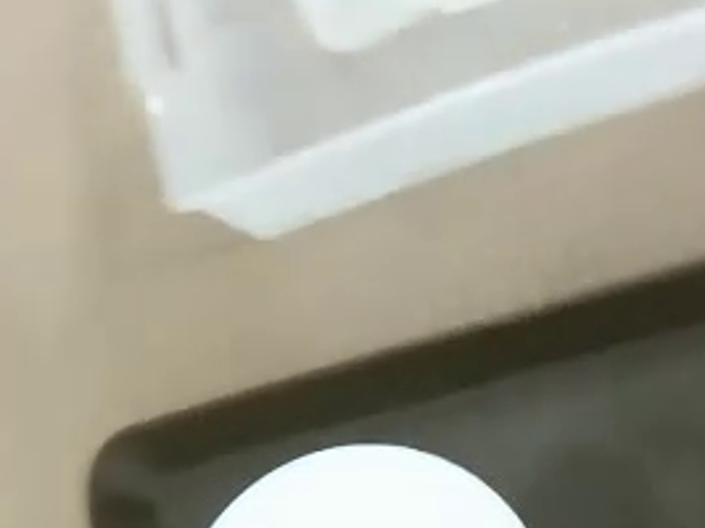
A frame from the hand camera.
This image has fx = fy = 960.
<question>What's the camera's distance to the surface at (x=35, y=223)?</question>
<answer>486 mm</answer>
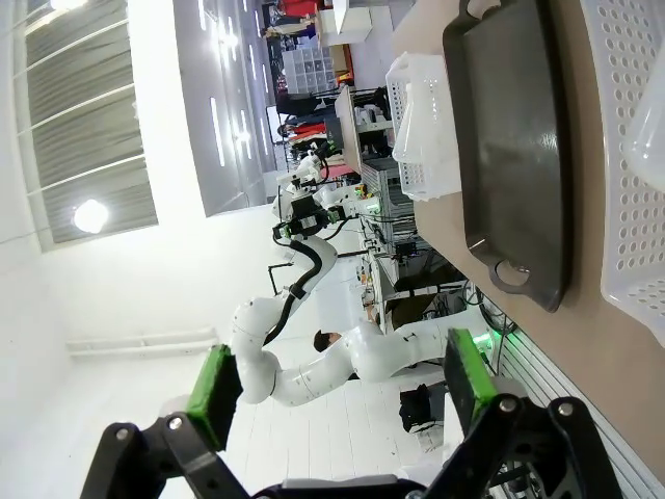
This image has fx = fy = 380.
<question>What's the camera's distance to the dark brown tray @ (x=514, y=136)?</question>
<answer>440 mm</answer>
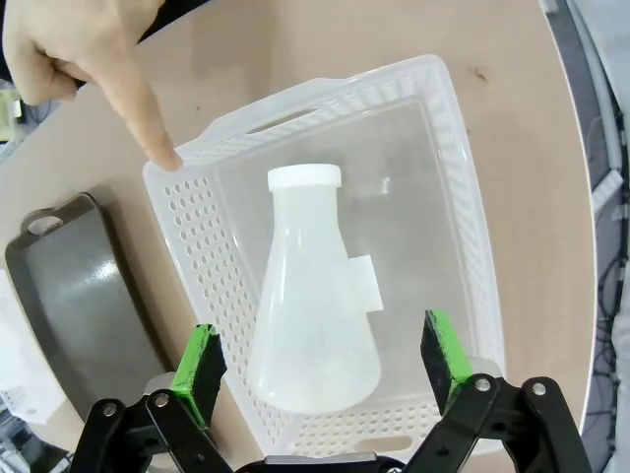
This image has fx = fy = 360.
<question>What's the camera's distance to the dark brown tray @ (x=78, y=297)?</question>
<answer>395 mm</answer>
